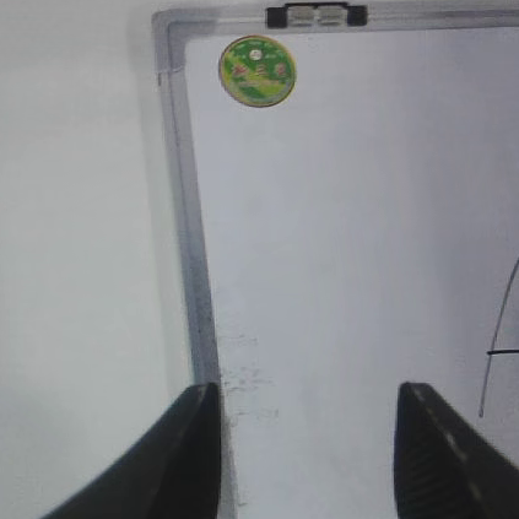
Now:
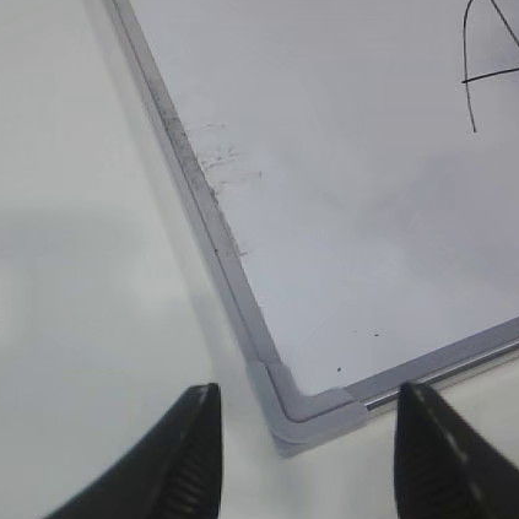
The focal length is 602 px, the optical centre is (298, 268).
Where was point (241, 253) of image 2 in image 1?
[240, 503]
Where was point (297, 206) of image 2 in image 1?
[303, 461]
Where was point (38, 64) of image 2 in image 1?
[73, 185]
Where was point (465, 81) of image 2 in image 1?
[490, 352]
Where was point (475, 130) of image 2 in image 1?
[481, 414]
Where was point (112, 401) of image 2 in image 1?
out of view
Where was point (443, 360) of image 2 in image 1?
out of view
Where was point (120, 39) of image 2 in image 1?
[170, 181]
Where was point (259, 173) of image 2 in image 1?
[277, 412]
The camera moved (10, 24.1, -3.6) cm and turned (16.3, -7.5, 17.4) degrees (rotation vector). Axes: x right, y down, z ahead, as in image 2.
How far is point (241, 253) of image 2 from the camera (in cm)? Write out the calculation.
Match in image 1: (240, 503)
Lens distortion: small
With the camera's turn undone = (240, 503) rotated by (-16.3, 7.5, -17.4) degrees = (430, 726)
Disparity in y = 726 - 253 = 473 px
Pixels from centre = 726 - 268 = 458 px
Depth = (focal length · move down - pixels from centre · move ahead) / disparity = (602 · 24.1 - 458 · (-3.6)) / 473 = (14508.2 - (-1648.8)) / 473 = 16157 / 473 = 34.2 cm
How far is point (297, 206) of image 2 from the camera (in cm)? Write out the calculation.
Match in image 1: (303, 461)
Lens distortion: small
With the camera's turn undone = (303, 461) rotated by (-16.3, 7.5, -17.4) degrees = (485, 652)
Disparity in y = 652 - 206 = 446 px
Pixels from centre = 652 - 268 = 384 px
Depth = (focal length · move down - pixels from centre · move ahead) / disparity = (602 · 24.1 - 384 · (-3.6)) / 446 = (14508.2 - (-1382.4)) / 446 = 15890.6 / 446 = 35.6 cm
